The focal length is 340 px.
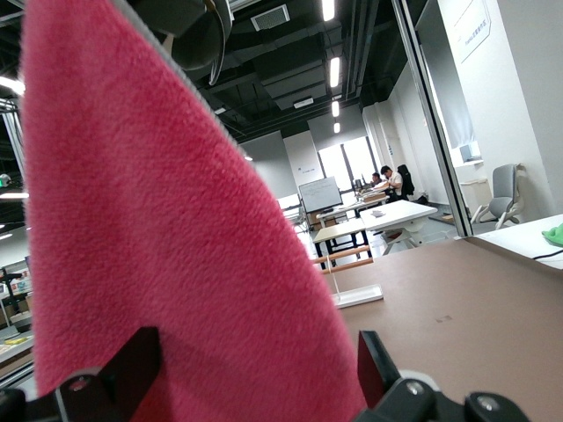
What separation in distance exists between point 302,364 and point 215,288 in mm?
50

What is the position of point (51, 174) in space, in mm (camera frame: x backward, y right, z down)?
(-140, -96, -16)

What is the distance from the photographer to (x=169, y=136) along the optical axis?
0.14 meters

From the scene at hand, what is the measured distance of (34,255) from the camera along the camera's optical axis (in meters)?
0.14

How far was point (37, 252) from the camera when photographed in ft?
0.45

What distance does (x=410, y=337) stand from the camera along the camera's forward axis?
2.077 feet

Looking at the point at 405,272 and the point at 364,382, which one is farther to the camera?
the point at 405,272

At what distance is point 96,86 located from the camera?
0.14 m

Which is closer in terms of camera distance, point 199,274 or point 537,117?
point 199,274

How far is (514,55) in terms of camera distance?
2203mm

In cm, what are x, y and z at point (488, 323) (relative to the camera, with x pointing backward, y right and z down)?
(-59.7, 36.3, 19.6)

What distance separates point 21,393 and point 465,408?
0.13m

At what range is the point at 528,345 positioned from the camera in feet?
1.65

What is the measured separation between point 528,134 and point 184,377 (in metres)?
2.77

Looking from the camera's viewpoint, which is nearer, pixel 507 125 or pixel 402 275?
pixel 402 275

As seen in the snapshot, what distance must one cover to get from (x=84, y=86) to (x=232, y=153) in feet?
0.22

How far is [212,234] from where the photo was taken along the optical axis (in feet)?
0.47

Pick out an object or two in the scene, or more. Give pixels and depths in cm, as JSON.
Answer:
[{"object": "cloth", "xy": [175, 246], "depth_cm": 14.5}]
